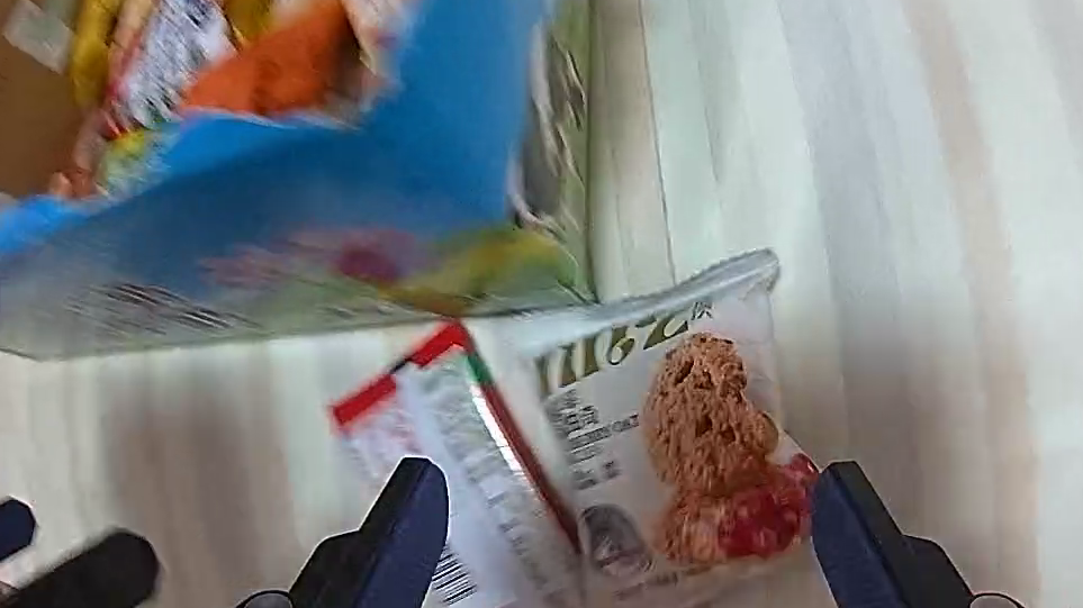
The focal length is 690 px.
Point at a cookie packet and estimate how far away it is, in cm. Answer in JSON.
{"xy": [658, 393], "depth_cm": 19.0}
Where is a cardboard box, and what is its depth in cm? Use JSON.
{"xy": [451, 206], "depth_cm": 12.3}
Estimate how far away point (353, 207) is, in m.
0.12
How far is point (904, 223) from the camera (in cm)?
18.6
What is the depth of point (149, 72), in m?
0.22
